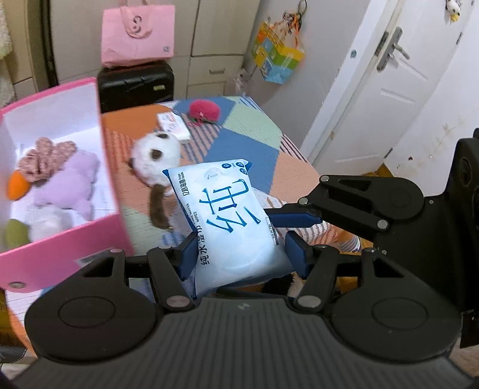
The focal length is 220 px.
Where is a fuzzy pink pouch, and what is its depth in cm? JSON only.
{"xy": [204, 111], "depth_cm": 41.5}
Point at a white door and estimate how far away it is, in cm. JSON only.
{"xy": [386, 87], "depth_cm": 81.1}
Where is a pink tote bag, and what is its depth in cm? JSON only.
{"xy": [138, 31], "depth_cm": 68.1}
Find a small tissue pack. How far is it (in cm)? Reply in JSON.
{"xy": [175, 127], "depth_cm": 38.2}
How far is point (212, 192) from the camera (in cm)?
17.1
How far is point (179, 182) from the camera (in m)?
0.177
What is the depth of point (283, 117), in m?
1.061
